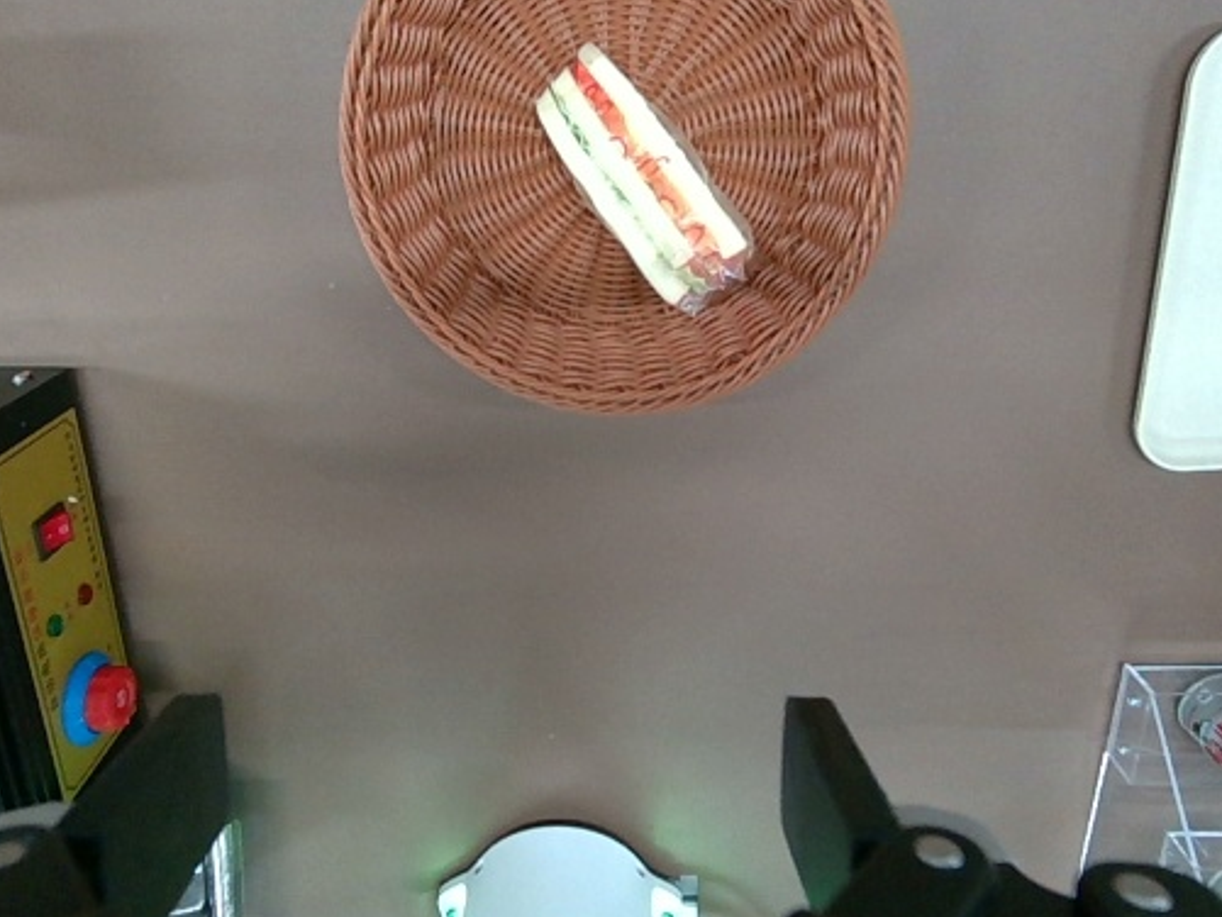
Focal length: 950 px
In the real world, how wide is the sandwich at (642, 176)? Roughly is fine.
about 2 in

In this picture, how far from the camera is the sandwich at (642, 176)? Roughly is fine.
about 18 in

